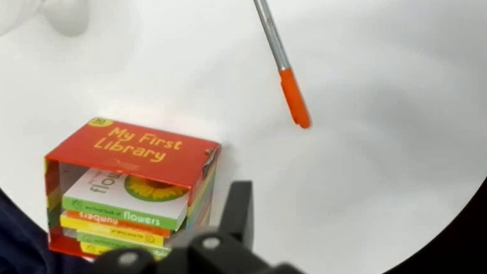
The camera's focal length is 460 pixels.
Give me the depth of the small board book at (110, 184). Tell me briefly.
It's about 0.418 m away.
